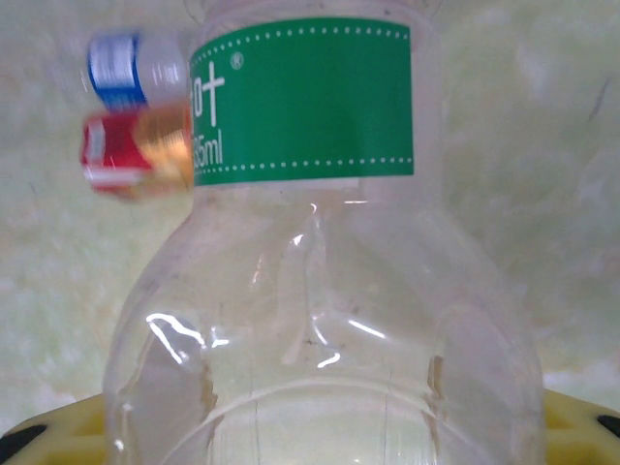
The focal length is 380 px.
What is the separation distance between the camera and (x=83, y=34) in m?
0.358

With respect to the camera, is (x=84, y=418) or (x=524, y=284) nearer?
(x=84, y=418)

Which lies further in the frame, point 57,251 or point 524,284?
point 57,251

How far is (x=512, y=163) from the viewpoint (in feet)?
0.714

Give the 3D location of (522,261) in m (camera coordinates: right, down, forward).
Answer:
(0.115, 0.015, 0.205)

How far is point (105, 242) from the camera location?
297 millimetres

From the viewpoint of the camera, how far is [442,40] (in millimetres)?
247

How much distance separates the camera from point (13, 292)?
0.316 meters

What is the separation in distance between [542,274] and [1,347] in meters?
0.401

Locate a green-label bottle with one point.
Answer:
[320,242]

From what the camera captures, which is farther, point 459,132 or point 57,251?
point 57,251

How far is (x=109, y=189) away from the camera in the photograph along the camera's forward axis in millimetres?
246

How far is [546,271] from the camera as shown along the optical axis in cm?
20.1

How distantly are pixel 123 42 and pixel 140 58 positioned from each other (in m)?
0.021

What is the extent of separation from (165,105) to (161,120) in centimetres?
1.4

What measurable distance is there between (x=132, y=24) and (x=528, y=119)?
1.111ft

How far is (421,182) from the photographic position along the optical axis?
0.741 ft

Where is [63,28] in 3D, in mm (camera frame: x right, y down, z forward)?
(-247, -203, 369)
